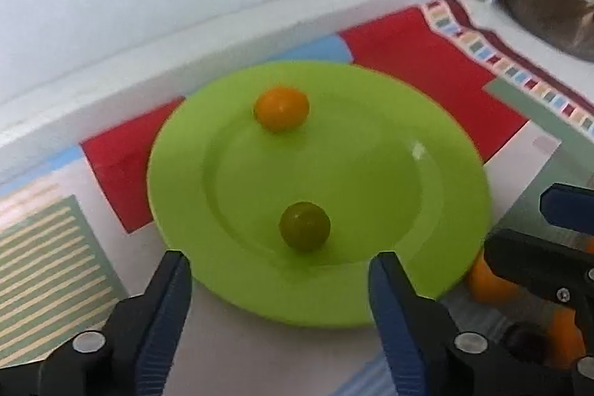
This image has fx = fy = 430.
open gripper how much for the green fruit located at 305,225, in millimetres? Tell me briefly. Answer: Looks like 27 mm.
In terms of depth, which comes first from the camera: the green plate or the green fruit located at 305,225? Tell me briefly. Answer: Closer: the green fruit
